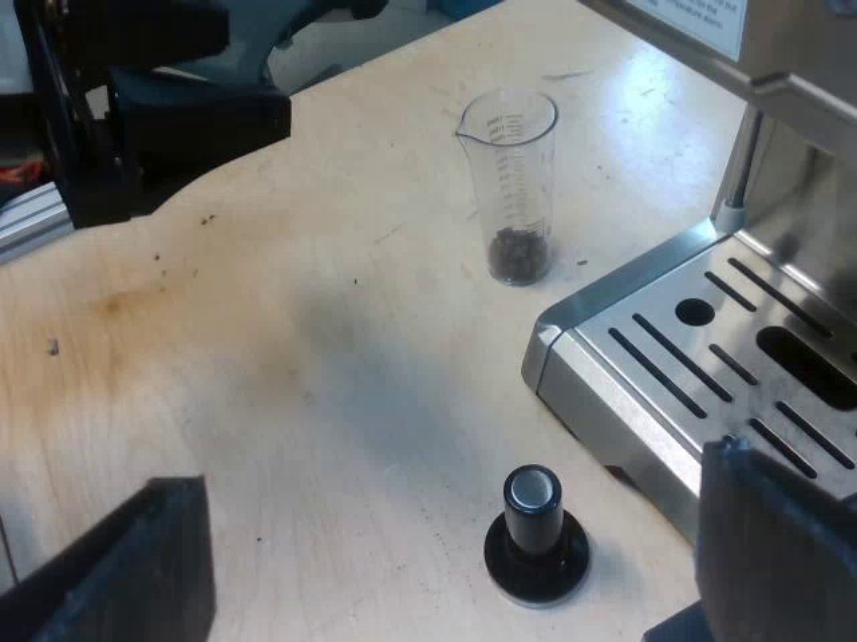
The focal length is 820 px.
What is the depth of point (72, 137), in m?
0.29
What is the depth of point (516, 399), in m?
0.46
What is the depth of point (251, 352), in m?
0.51
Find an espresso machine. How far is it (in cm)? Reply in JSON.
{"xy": [718, 337], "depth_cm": 40.2}
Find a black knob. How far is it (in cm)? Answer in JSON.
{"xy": [537, 547], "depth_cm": 36.8}
